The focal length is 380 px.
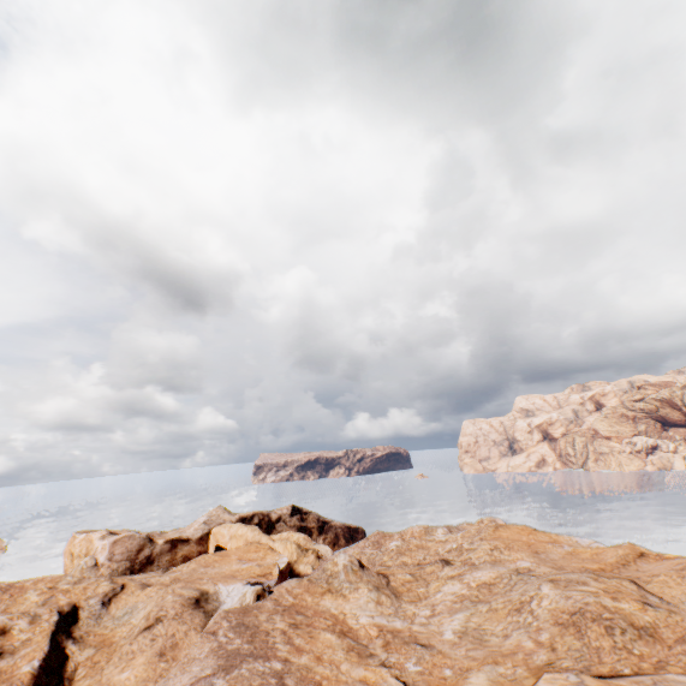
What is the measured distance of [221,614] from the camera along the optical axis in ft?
76.8

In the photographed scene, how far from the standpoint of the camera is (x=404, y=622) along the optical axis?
2450cm

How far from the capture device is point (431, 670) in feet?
61.9

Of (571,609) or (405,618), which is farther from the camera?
(405,618)

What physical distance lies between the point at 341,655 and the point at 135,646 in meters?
14.7

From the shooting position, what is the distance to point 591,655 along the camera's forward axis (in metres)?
17.8

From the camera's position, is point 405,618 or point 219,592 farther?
point 219,592

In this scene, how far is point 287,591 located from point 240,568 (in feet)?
57.7

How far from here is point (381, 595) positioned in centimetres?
2799

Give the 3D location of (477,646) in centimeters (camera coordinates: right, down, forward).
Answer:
(745, 1710, 2034)

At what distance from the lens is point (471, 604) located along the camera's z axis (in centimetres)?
2466

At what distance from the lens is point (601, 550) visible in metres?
32.6

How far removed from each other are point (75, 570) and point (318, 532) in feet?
134

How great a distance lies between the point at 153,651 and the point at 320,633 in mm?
10557

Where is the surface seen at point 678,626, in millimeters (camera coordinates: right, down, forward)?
(16651, 14337, 18269)

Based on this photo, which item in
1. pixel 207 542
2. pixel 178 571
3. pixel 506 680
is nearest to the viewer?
pixel 506 680

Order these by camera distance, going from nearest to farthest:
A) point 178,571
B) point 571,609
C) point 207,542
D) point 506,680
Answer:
point 506,680 < point 571,609 < point 178,571 < point 207,542

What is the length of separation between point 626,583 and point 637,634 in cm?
604

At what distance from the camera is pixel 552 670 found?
17.6 metres

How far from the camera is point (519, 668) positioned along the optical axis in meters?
18.0

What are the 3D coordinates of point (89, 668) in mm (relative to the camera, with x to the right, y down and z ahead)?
(-16448, 21467, 23920)

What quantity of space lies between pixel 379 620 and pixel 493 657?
790 centimetres

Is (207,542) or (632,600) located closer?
(632,600)
